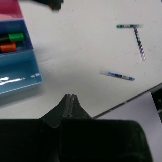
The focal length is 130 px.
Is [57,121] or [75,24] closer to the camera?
[57,121]

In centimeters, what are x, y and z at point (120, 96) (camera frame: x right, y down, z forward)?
(13.2, 5.0, 44.5)

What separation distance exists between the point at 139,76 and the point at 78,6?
33.0cm

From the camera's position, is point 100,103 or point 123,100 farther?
point 123,100

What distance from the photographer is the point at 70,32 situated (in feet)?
1.364

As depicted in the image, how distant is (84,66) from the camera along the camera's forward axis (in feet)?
1.347

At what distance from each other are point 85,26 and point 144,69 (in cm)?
28.0

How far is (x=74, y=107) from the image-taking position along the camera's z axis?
102 millimetres

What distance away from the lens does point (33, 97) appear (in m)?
0.330

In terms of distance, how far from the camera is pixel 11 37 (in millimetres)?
305

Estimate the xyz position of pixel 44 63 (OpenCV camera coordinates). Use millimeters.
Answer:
(-101, -46, 359)

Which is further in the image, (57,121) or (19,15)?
(19,15)

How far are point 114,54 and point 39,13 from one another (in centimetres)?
27.4

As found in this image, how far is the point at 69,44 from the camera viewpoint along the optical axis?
404 millimetres

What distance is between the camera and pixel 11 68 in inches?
12.50

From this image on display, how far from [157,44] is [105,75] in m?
0.328

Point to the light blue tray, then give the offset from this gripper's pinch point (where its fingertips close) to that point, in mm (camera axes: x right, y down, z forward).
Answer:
(17, 67), offset (-146, -52, 176)

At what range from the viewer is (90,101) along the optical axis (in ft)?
1.291
